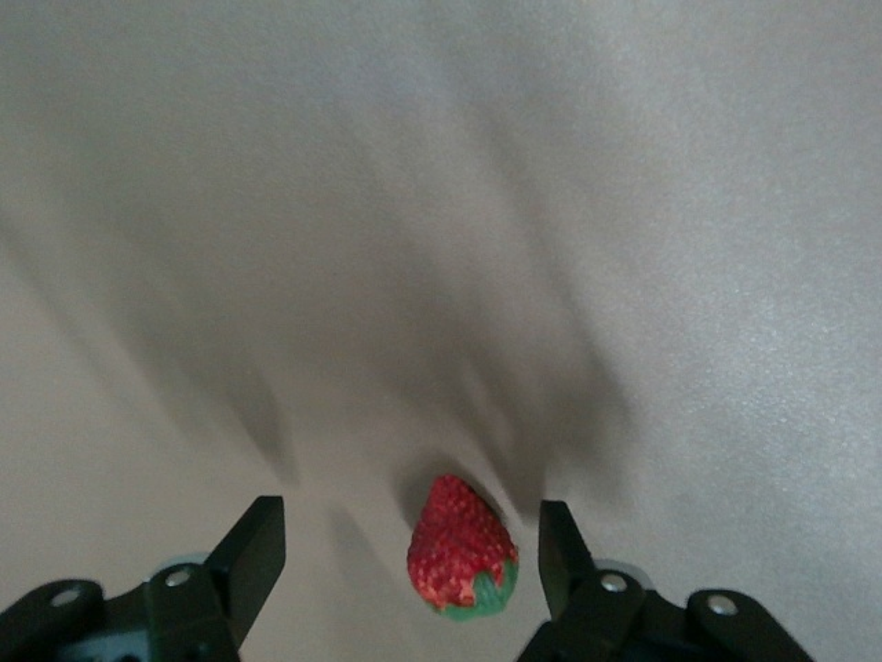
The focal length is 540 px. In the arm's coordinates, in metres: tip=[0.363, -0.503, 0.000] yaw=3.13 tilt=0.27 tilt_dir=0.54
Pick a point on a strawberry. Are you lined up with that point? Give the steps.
Strawberry: pixel (463, 552)
Where the gripper would land: (415, 530)
Gap right in the image ≈ 0.020 m
Gap up in the image ≈ 0.009 m (measured in the arm's xy plane; from this camera angle, the point appears below the landing spot)
Image right, in the arm's axes = (cos(yaw), sin(yaw)) = (cos(3.13), sin(3.13)) = (-1.000, 0.012)
Image up, in the arm's axes = (-sin(yaw), cos(yaw)) = (-0.012, -1.000)
Move = gap right × image right + gap up × image up = 0.020 × (-1.000, 0.012) + 0.009 × (-0.012, -1.000) = (-0.020, -0.009) m
Target = tip + move = (0.363, -0.503) + (-0.020, -0.009) = (0.343, -0.512) m
Distance to move = √((-0.020)² + (-0.009)²) = 0.022 m
Lined up (within 0.02 m)? 0.022 ≥ 0.02, so no
